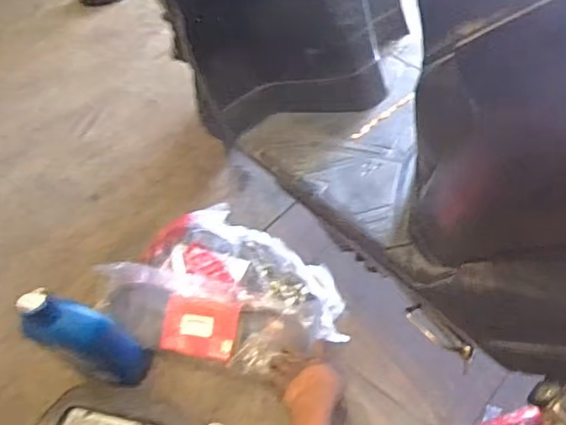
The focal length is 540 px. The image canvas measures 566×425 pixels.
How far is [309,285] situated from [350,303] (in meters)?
0.080

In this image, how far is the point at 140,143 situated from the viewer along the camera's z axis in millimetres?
1450

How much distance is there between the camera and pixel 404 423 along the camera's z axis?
82.2 centimetres

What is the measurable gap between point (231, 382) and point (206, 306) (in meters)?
0.144

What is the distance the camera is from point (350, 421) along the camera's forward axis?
0.827 m

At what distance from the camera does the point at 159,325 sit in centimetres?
97.2

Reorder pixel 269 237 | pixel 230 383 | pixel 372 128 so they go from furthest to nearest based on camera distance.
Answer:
pixel 269 237
pixel 230 383
pixel 372 128

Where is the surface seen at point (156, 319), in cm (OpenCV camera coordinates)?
(-20.0, 18.3, 97.9)

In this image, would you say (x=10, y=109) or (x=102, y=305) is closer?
(x=102, y=305)

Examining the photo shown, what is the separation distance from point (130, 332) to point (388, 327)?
43.0cm

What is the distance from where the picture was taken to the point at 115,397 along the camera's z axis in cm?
93.1

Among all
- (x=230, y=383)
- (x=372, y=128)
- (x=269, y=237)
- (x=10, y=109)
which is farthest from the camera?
(x=10, y=109)

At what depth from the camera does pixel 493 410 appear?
0.776 metres

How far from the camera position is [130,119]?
4.956 feet

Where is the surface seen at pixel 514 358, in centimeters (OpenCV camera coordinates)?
(20.0, 12.8, 43.1)

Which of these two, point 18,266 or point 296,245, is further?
point 18,266

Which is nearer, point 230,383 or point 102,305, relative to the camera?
point 230,383

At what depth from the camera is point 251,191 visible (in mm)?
1194

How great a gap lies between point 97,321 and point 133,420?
0.536 feet

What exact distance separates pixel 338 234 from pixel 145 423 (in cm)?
43.6

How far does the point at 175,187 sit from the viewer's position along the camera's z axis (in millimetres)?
1323

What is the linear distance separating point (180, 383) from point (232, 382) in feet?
0.273

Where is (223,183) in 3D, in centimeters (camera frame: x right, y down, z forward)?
(-11.6, -5.9, 123.8)
